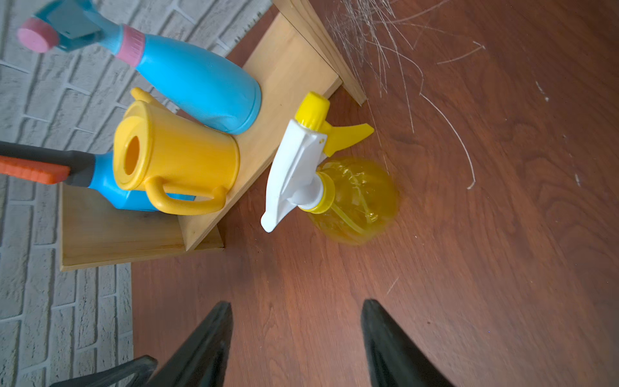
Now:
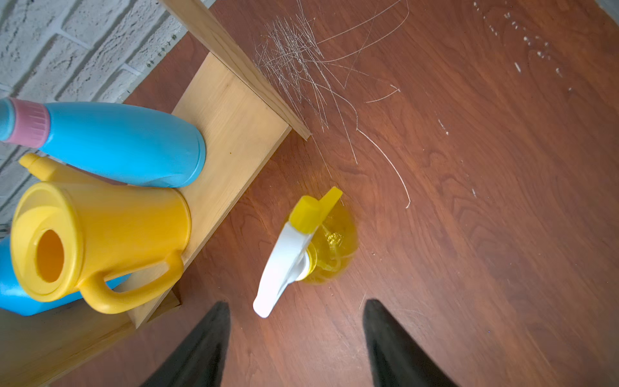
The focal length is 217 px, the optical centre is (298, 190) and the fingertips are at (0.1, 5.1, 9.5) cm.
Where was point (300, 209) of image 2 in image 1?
[306, 104]
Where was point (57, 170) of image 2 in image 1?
[152, 101]
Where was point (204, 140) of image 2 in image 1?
[261, 93]
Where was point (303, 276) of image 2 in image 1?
[314, 208]
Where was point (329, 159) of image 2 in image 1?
[381, 126]
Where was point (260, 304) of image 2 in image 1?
[265, 216]
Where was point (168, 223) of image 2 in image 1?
[219, 160]
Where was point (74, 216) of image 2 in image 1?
[149, 125]
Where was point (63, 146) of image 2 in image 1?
[152, 68]
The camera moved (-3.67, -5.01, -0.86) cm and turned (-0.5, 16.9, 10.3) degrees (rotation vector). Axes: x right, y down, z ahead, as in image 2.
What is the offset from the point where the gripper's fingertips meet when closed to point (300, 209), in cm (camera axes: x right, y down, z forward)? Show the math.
Same point in image 1: (306, 104)
Lens distortion: small
With the camera's turn undone = (306, 104) rotated by (0.5, -16.9, -10.3) degrees = (224, 104)
Parallax in y = 104 − 209 = -105 px
Pixels from centre = 104 − 190 = -86 px
Depth = (focal length × move down − pixels from centre × move ahead) ÷ parallax = (217 × (-5.01) − (-86) × (-0.86)) ÷ (-105) = (-1087.17 − 73.96) ÷ (-105) = -1161.13 ÷ (-105) = 11.1 cm
Right of the camera = (x − centre x) × depth ÷ focal length = (300 − 298) × 11.1 ÷ 217 = 0.1 cm
Down from the camera = (y − centre y) × depth ÷ focal length = (209 − 190) × 11.1 ÷ 217 = 1.0 cm
From the fingertips = (right, down, depth) − fingertips = (0.1, 1.0, 11.1) − (0.1, 5.1, 9.5) = (0.0, -4.1, 1.6) cm
Between the fingers? no
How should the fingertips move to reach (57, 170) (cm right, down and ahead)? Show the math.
Same point in image 1: (152, 101)
Lens distortion: small, but non-square pixels can throw off triangulation
Estimated depth ≈ 20.4 cm
Right of the camera ≈ -22.7 cm
Down from the camera ≈ -1.7 cm
From the fingertips = (right, down, depth) − fingertips = (-22.7, -1.7, 20.4) − (0.1, 5.1, 9.5) = (-22.8, -6.8, 10.9) cm
Between the fingers? no
